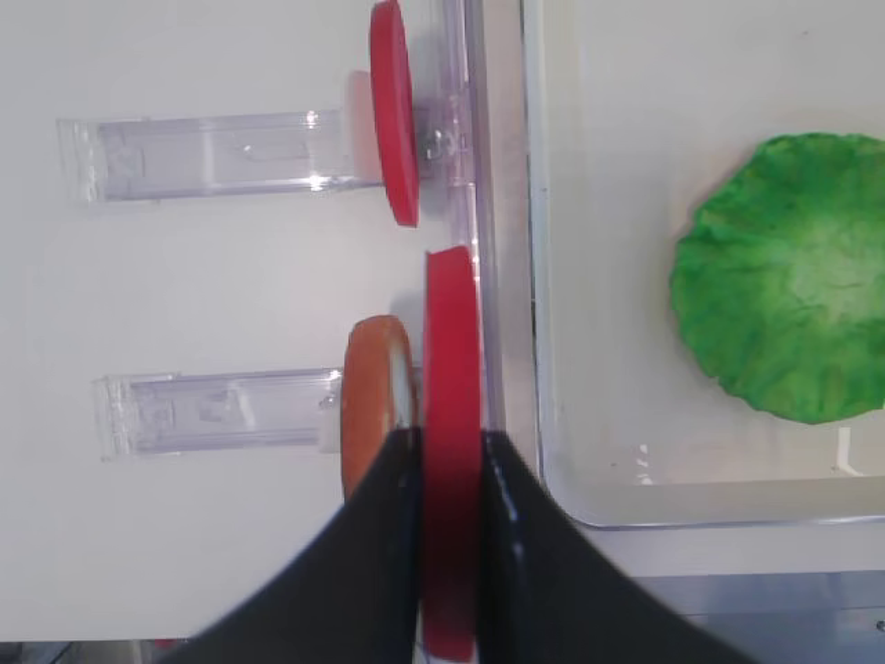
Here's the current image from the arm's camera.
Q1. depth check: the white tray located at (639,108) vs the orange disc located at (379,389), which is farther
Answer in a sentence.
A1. The white tray is farther.

